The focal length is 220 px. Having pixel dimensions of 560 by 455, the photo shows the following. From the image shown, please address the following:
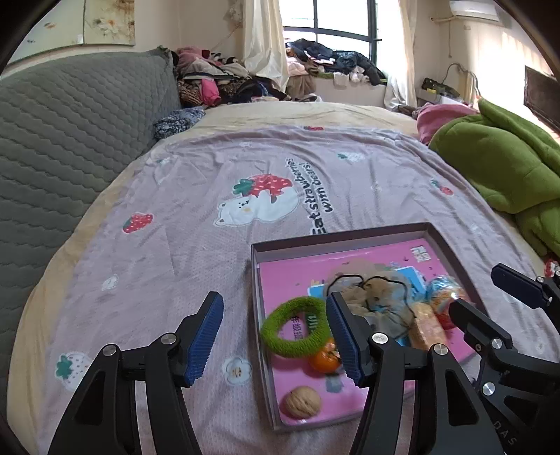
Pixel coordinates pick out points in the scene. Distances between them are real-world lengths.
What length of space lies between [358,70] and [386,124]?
1.827 metres

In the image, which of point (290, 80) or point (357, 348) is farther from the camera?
point (290, 80)

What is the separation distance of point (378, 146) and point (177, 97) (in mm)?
1324

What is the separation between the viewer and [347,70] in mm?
1900

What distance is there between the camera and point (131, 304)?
0.240 m

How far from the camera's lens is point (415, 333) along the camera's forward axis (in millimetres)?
187

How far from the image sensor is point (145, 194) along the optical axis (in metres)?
0.431

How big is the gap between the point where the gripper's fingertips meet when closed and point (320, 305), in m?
0.099

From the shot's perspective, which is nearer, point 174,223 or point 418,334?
point 418,334

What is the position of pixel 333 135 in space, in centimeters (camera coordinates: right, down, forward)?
(18.5, -33.7, 62.5)

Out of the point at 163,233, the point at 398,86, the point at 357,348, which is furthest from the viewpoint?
the point at 398,86

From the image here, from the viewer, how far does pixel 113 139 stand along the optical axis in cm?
57.9

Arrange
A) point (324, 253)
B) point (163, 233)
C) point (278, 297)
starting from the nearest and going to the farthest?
point (278, 297) < point (324, 253) < point (163, 233)

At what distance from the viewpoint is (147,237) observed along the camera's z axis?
1.092ft

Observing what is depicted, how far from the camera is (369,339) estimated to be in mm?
74

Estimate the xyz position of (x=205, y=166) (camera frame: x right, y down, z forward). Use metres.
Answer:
(-0.177, -0.185, 0.500)

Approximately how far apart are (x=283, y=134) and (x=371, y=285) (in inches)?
22.55

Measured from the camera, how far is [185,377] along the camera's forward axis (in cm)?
6.0

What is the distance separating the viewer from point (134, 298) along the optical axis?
248 millimetres

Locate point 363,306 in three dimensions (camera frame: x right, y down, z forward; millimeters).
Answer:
(92, 70, 208)

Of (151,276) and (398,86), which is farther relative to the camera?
(398,86)

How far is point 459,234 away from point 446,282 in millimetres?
199

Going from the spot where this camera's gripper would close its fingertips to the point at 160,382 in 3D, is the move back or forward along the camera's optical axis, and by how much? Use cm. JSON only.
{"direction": "back", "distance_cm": 7.9}

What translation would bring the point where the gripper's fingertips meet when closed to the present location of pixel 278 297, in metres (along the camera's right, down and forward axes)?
(0.003, 0.036, 0.127)

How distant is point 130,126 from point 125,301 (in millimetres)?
826

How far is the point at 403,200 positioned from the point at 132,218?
55.9cm

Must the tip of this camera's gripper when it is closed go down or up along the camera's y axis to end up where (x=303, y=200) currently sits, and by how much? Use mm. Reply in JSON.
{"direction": "up", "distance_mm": 107}
